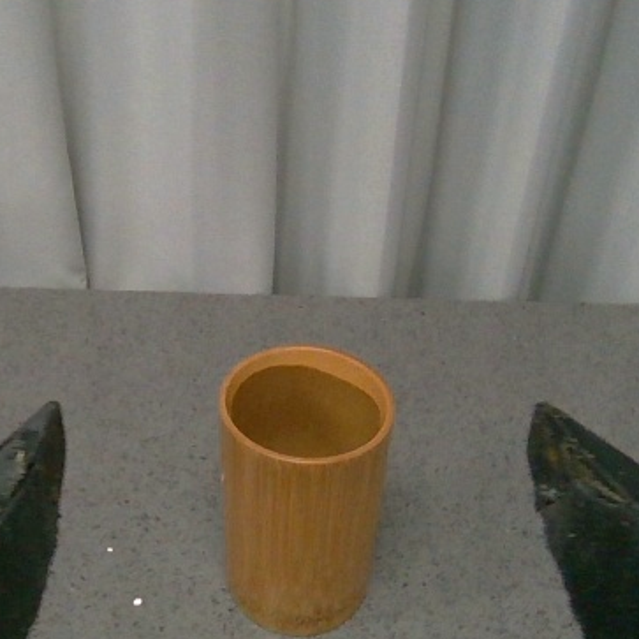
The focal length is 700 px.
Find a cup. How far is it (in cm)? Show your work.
Pixel: (305, 412)
Endpoints: (306, 347), (306, 634)
Apparent span = 634 - 347 = 287 px
True span ≈ 14.8 cm
Distance from the camera = focal length * true span / apparent span = 700 * 14.8 / 287 = 36.1 cm
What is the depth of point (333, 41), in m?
0.550
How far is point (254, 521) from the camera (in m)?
0.328
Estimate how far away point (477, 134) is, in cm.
59.7
